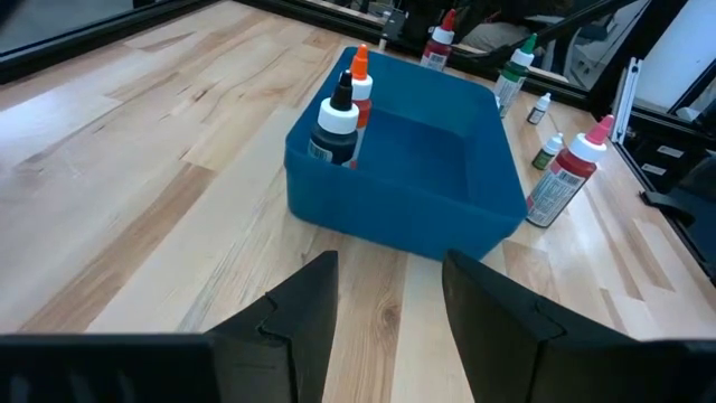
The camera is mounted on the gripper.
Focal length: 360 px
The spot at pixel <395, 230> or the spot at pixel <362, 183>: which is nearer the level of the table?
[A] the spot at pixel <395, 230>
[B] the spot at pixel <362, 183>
A
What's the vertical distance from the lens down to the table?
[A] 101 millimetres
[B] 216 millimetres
B
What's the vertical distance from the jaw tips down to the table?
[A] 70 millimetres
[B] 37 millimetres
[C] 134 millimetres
C
